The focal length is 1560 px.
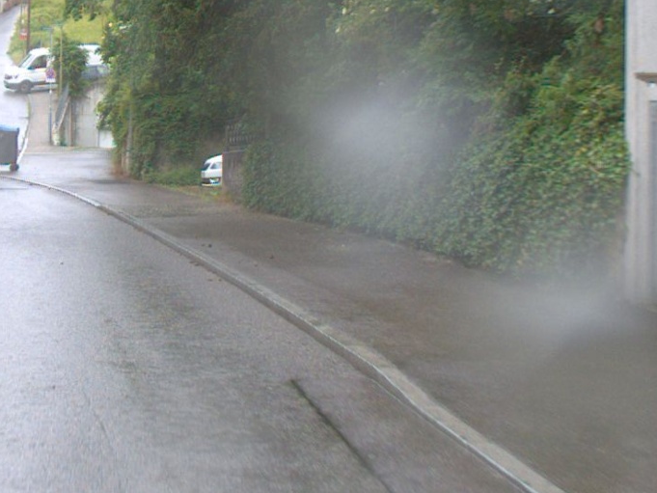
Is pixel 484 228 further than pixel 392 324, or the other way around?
pixel 484 228

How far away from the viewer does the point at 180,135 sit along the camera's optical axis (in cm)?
4222

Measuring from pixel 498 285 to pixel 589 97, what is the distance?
6.90 ft

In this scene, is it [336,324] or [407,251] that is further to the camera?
[407,251]

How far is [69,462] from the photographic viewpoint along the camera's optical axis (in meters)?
7.45

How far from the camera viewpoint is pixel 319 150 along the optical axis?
25.1 m

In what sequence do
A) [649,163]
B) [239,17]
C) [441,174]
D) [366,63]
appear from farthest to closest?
1. [239,17]
2. [366,63]
3. [441,174]
4. [649,163]

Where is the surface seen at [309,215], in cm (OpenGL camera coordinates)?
(-33, 49, -2570)

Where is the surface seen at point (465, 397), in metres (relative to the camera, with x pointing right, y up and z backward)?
(0.79, -0.84, -9.34)

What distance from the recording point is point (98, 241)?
22.6 m

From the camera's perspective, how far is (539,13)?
71.0 feet

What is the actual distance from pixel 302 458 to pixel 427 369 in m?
2.54

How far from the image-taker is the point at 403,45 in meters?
20.7

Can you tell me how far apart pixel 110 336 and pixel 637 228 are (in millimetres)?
4664

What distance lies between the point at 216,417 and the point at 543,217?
22.7 ft

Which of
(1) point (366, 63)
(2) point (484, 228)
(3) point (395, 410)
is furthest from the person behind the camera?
(1) point (366, 63)

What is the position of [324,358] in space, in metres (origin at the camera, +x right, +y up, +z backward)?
(-0.04, -0.75, -11.25)

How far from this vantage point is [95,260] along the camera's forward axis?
19.2m

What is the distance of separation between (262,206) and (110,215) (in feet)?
9.42

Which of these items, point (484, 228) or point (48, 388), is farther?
point (484, 228)

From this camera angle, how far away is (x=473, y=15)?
1895 centimetres

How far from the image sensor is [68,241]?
2254 centimetres

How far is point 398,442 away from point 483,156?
878 cm
